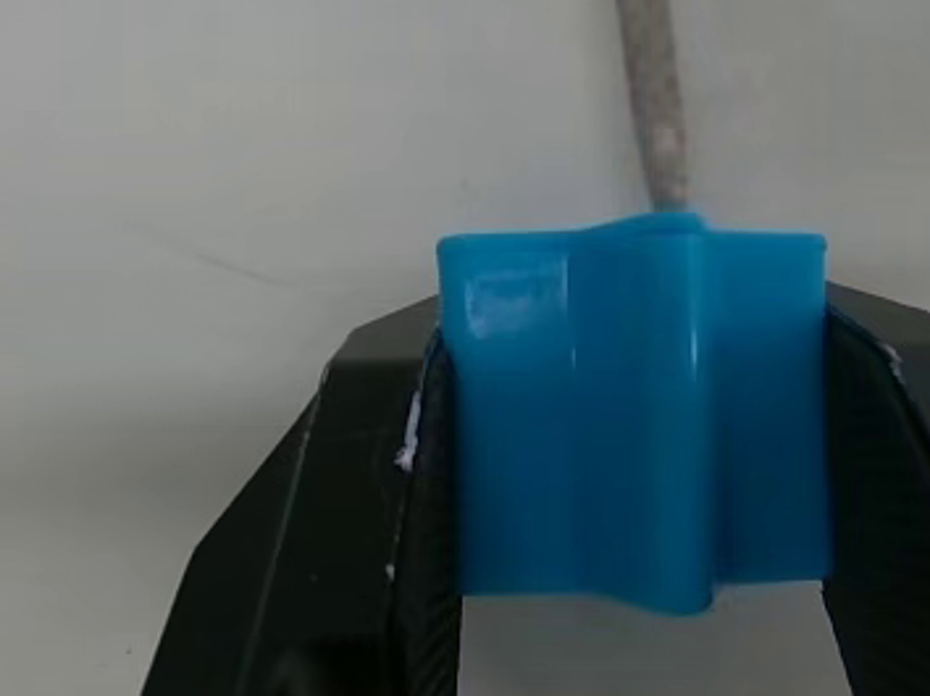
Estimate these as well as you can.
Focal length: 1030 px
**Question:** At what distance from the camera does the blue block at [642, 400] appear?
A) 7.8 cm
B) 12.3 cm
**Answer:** A)

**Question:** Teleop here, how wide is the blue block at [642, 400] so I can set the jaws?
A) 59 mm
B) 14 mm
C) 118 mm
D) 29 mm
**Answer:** D)

